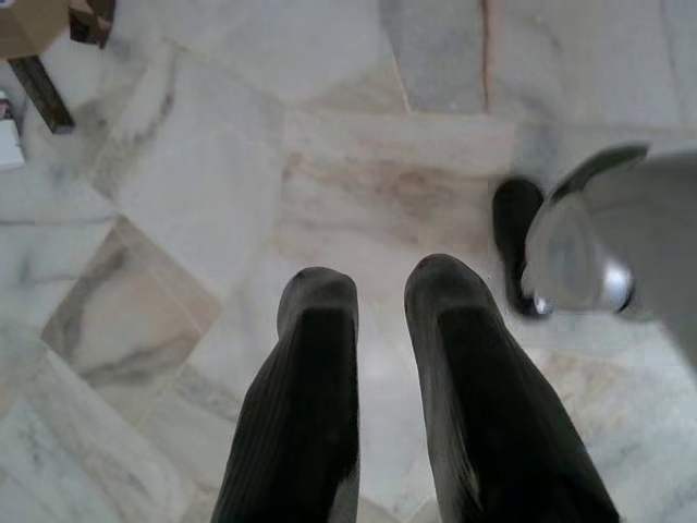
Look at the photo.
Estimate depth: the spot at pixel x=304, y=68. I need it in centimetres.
63.1 cm
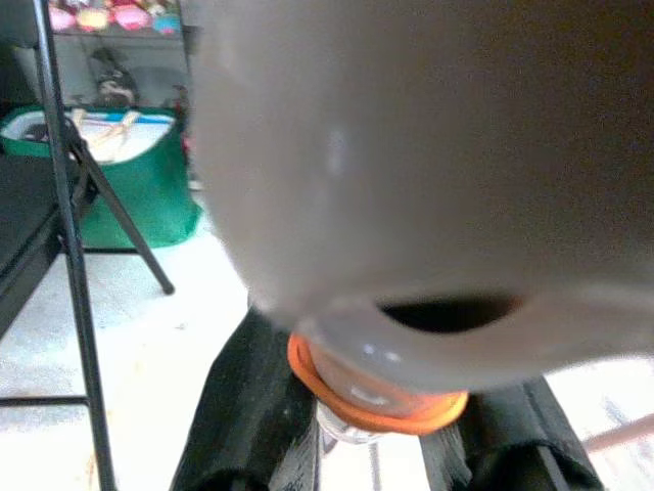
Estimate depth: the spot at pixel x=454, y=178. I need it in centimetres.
4.6 cm
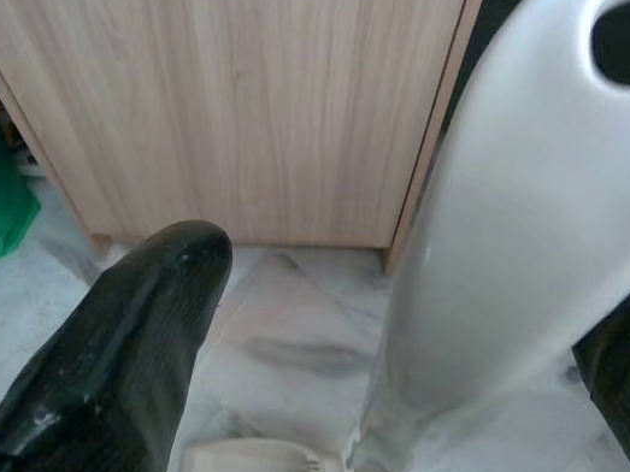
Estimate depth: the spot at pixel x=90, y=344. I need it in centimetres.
5.9 cm
